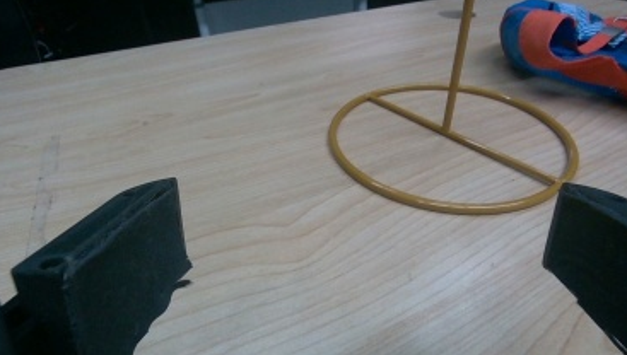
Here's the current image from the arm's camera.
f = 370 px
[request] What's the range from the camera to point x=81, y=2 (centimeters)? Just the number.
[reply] 149.7
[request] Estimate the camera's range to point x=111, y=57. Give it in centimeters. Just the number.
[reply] 42.6
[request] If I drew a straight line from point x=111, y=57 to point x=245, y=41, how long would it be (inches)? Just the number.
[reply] 5.9
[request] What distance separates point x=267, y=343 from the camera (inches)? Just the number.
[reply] 5.6
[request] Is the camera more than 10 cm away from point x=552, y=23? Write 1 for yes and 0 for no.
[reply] 1
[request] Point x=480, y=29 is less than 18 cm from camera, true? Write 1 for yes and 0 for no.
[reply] 0
